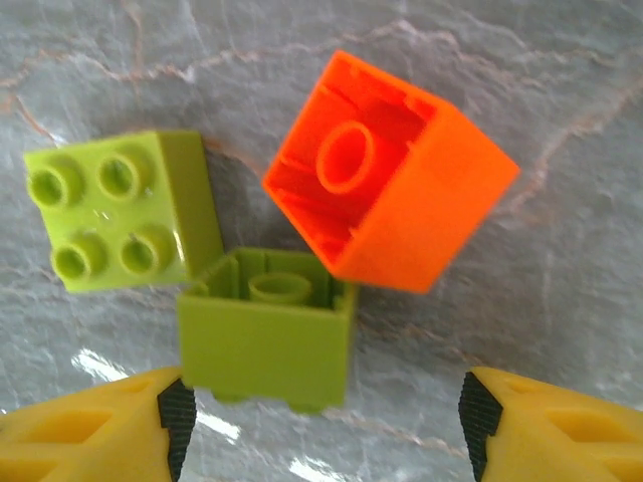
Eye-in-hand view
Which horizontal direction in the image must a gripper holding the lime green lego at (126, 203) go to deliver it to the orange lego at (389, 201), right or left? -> right
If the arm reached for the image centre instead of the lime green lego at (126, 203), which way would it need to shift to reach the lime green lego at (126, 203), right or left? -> left
